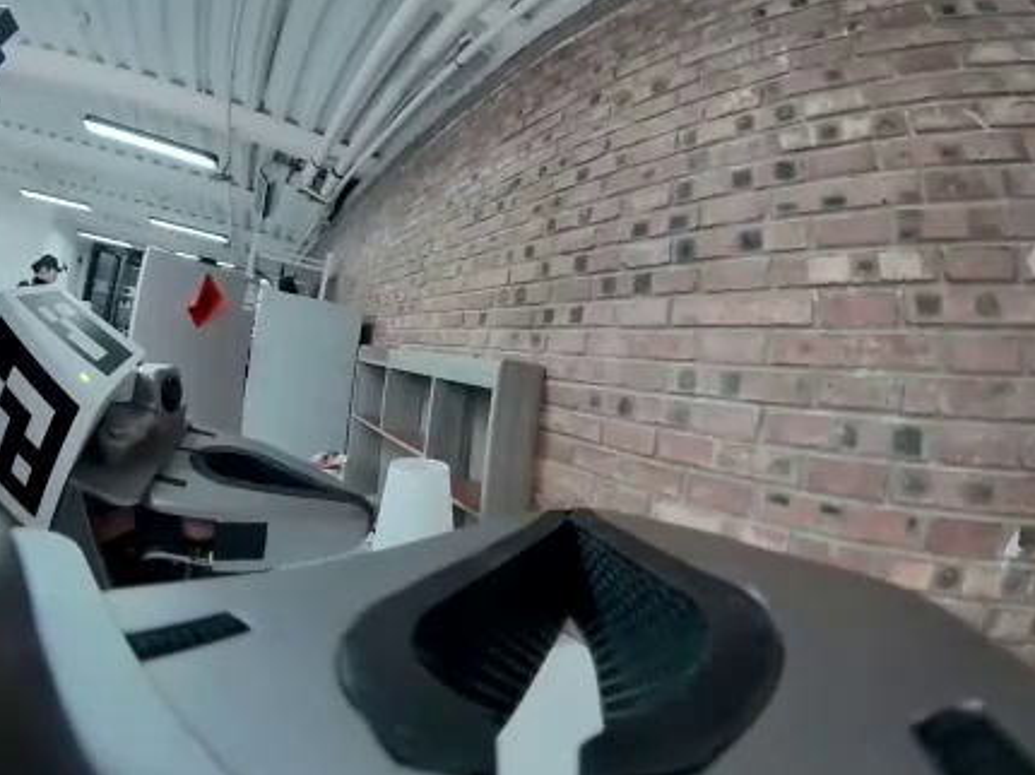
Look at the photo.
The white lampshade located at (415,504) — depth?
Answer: 589 mm.
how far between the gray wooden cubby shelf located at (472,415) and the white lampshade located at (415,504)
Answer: 360 mm.
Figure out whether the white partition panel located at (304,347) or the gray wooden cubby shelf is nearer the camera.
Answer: The gray wooden cubby shelf.
